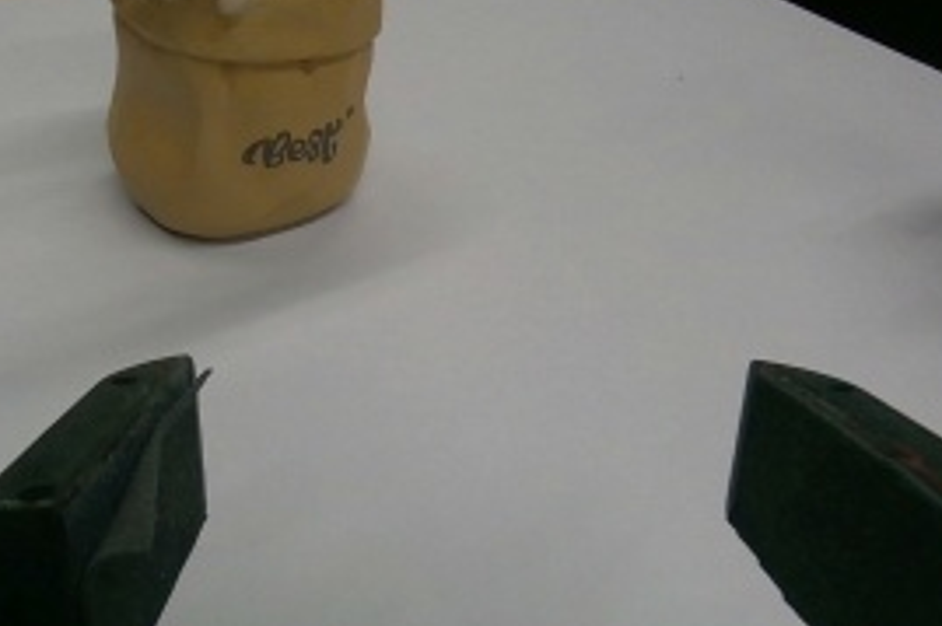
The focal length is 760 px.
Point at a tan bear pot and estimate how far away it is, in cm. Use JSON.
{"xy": [239, 131], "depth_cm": 21.7}
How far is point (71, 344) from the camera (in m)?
0.204
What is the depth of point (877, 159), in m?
0.370
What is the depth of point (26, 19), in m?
0.333
